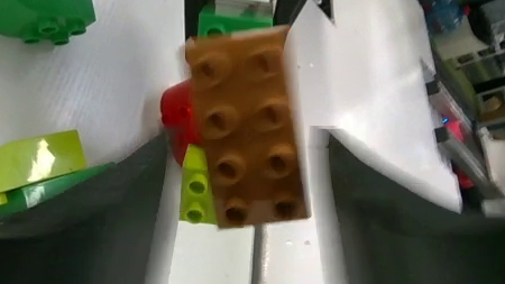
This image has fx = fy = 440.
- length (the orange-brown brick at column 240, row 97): 5.8 centimeters
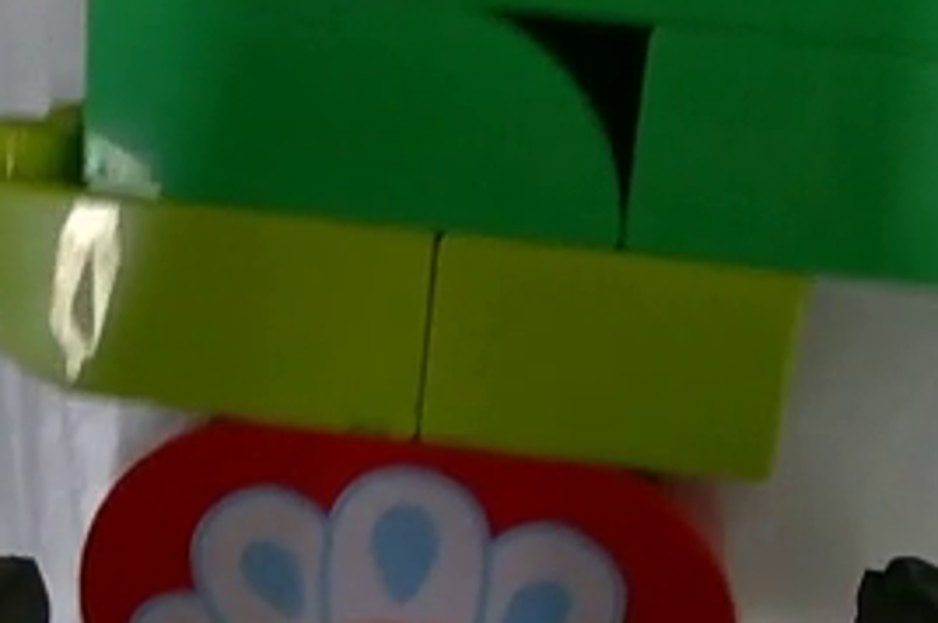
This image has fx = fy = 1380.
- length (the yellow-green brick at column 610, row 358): 3.1 centimeters
